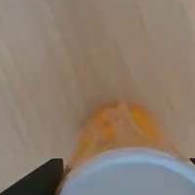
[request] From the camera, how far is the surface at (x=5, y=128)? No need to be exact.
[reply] Approximately 0.15 m.
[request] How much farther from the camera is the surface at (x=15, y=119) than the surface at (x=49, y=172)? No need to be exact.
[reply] Approximately 0.06 m.
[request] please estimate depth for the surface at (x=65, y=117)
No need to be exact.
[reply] Approximately 0.15 m.
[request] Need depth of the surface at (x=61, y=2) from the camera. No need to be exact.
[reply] Approximately 0.14 m.
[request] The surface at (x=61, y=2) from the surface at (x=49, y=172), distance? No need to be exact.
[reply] Approximately 0.08 m.
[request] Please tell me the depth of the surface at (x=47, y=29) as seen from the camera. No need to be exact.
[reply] Approximately 0.14 m.
